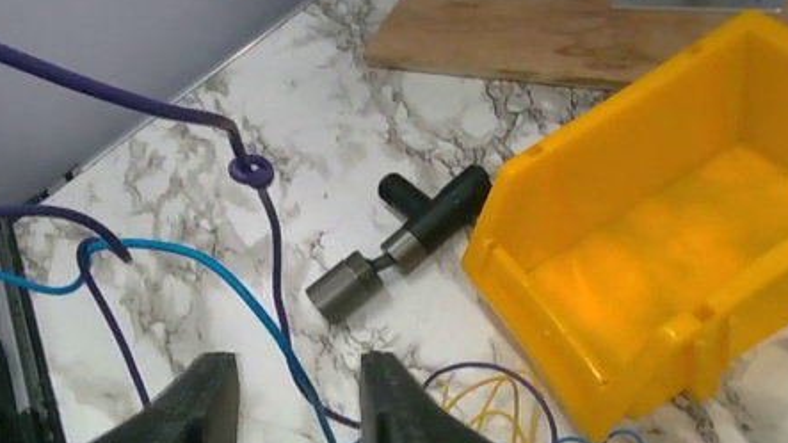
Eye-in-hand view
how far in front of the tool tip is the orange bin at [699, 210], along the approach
about 17.9 cm
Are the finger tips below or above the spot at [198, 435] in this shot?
above
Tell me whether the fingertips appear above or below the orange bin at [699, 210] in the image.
below
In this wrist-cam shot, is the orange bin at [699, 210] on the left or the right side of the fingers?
right
